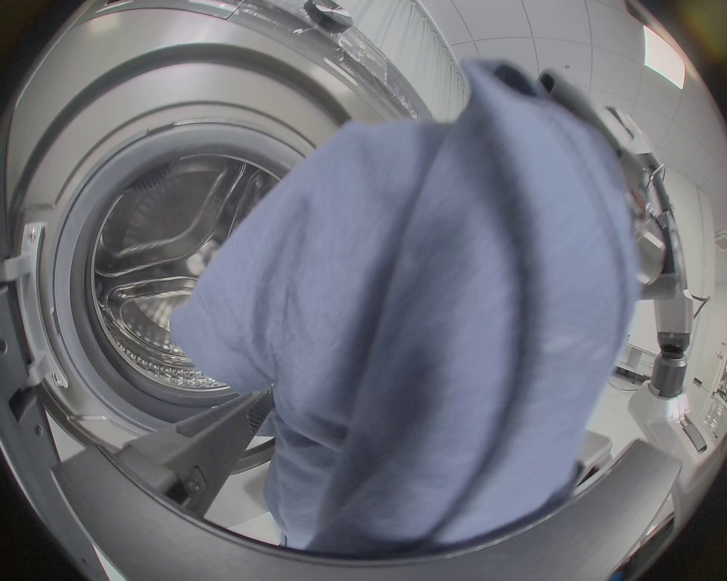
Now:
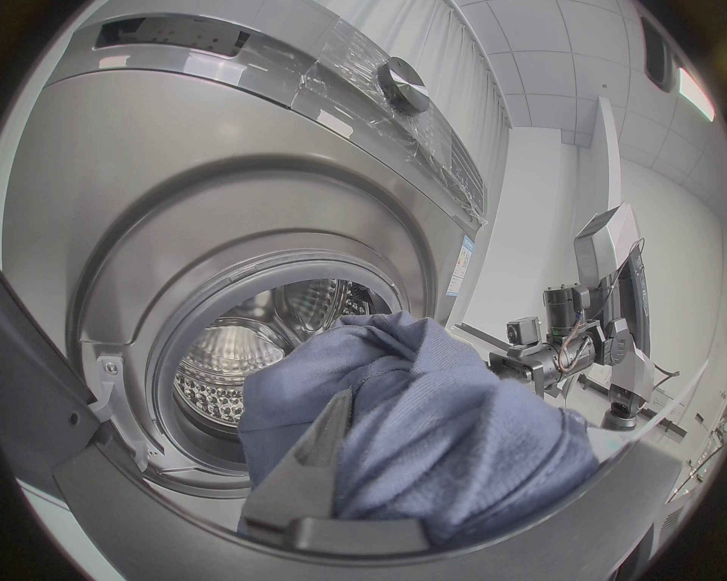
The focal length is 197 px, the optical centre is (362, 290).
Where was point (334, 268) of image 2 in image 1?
[254, 135]
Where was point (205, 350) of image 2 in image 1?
[156, 321]
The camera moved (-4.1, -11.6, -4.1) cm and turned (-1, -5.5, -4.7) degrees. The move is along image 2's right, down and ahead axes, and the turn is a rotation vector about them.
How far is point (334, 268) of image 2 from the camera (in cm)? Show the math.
Same point in image 1: (254, 135)
Lens distortion: too large to triangulate
Depth: about 16.9 cm
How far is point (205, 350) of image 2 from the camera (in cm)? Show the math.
Same point in image 1: (156, 321)
Lens distortion: too large to triangulate
Depth: about 37.6 cm
